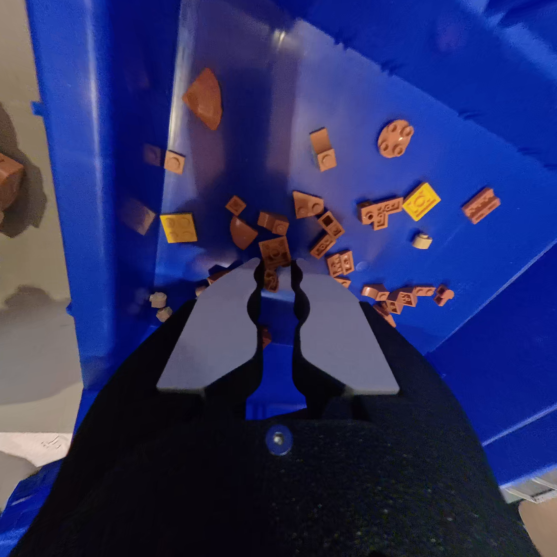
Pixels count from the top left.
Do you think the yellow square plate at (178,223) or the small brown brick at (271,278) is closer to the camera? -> yellow square plate
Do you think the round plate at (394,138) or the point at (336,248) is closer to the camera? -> round plate at (394,138)
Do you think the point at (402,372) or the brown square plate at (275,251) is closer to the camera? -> point at (402,372)
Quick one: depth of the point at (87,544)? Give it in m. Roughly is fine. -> 0.04
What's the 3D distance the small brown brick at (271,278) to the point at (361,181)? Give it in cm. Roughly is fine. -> 8
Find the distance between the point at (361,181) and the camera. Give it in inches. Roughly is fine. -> 5
